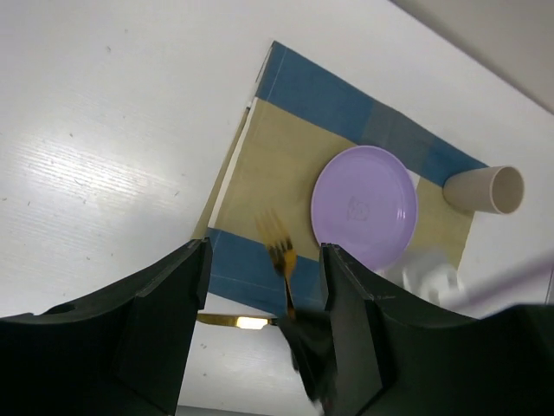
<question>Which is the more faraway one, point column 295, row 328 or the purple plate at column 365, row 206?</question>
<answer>That's the purple plate at column 365, row 206.</answer>
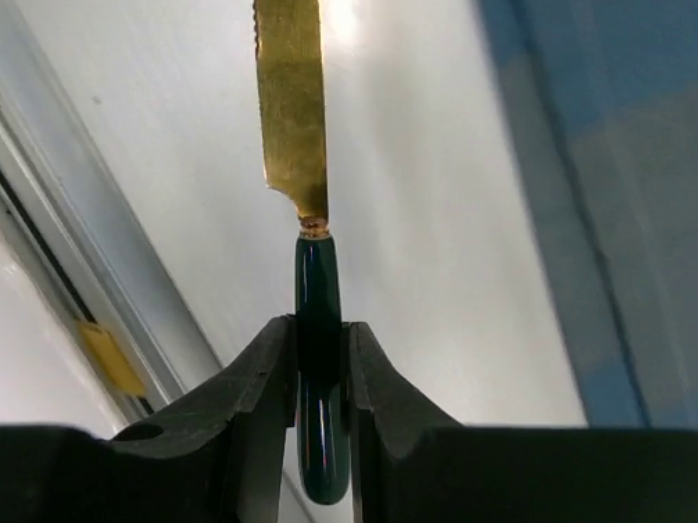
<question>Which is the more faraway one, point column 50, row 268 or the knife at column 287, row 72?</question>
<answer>That's point column 50, row 268.</answer>
